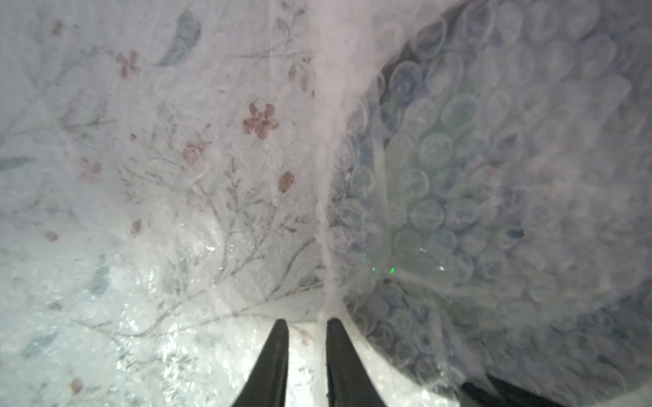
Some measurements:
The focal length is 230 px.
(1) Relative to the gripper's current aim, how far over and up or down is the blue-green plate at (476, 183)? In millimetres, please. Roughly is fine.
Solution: 64 millimeters to the right, 54 millimeters up
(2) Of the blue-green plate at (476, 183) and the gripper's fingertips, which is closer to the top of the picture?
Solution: the blue-green plate at (476, 183)
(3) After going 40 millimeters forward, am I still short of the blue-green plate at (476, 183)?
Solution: no
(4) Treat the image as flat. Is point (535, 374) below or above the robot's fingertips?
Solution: below
